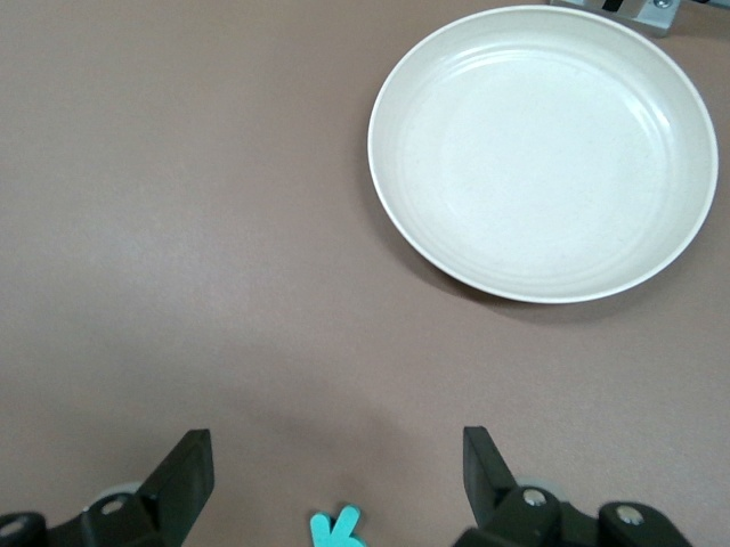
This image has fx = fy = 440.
### How far away does the spot at <177, 503> sit from the point where this was shot? Tell me briefly.
Around 121 millimetres.

### what is distance of the spot at <47, 288> to the camera
Tell me briefly.
About 288 millimetres.

### What margin of depth does the spot at <69, 37> have over the spot at <226, 331>? Tell me briefly.
Something like 79 millimetres.

### Distance between the spot at <97, 48> and the spot at <49, 318> please
Tell me briefly.
Around 216 millimetres, point to point.

### How far is the spot at <49, 318> from where the picture was taken? Answer in a sentence.
That's 282 millimetres.

